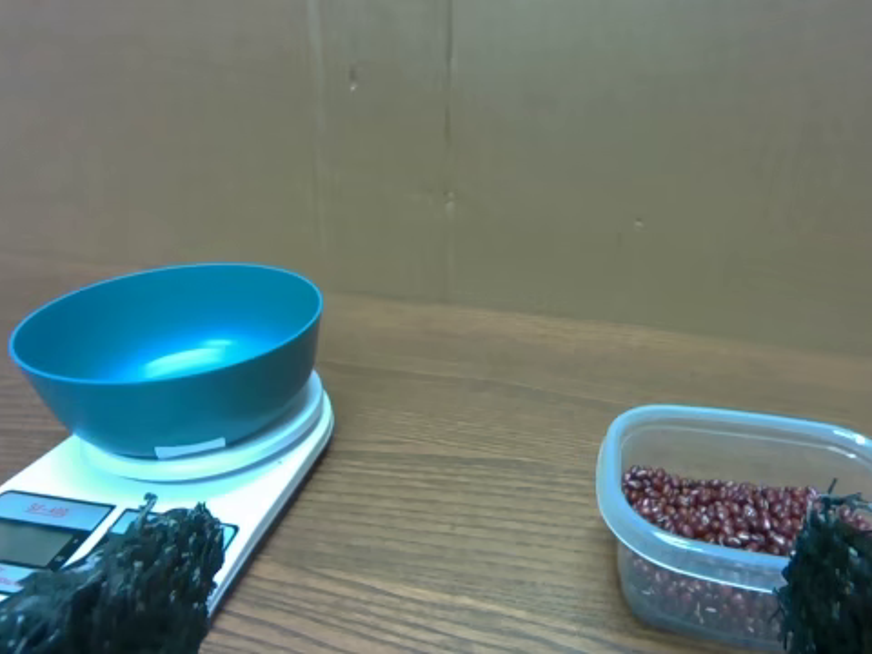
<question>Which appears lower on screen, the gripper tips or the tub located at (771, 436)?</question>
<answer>the gripper tips</answer>
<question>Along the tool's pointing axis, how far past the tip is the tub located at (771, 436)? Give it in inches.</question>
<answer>8.2</answer>
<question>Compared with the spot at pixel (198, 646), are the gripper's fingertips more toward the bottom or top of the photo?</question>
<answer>top</answer>
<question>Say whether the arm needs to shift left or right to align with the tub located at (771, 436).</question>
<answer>right</answer>
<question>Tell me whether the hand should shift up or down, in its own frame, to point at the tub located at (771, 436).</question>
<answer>down</answer>
